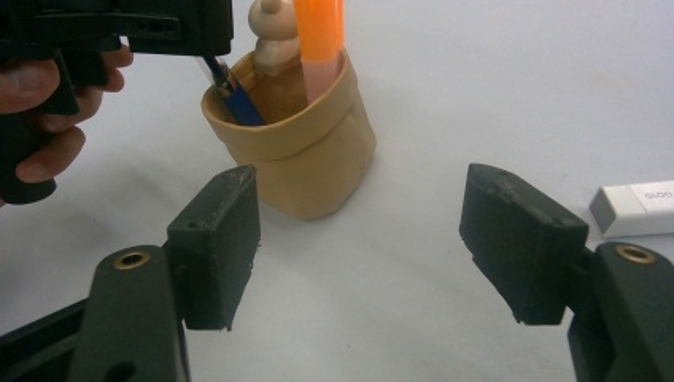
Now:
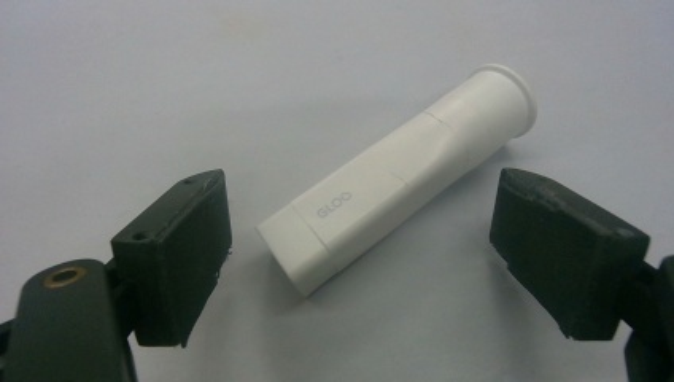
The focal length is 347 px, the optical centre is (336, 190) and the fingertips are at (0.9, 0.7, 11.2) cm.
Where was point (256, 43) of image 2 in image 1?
[607, 91]
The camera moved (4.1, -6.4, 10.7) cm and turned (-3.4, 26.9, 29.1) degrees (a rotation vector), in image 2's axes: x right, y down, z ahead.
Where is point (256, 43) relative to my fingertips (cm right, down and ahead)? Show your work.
In image 1: (607, 91)
Lens distortion: small
Without the rotation = (607, 91) rotated by (3.4, -26.9, -29.1) degrees = (343, 22)
Disparity in x = 343 − 256 = 87 px
Pixels from centre = 343 − 336 = 7 px
Depth = (focal length × move right − pixels from centre × move ahead) ÷ disparity = (347 × 4.1 − 7 × 10.7) ÷ 87 = (1422.7 − 74.9) ÷ 87 = 1347.8 ÷ 87 = 15.5 cm
Right of the camera = (x − centre x) × depth ÷ focal length = (256 − 336) × 15.5 ÷ 347 = -3.6 cm
Down from the camera = (y − centre y) × depth ÷ focal length = (43 − 190) × 15.5 ÷ 347 = -6.6 cm
From the fingertips = (right, down, depth) − fingertips = (-3.6, -6.6, 15.5) − (0.9, 0.7, 11.2) = (-4.5, -7.3, 4.3) cm
If I closed now, would that point be between the fingertips? no
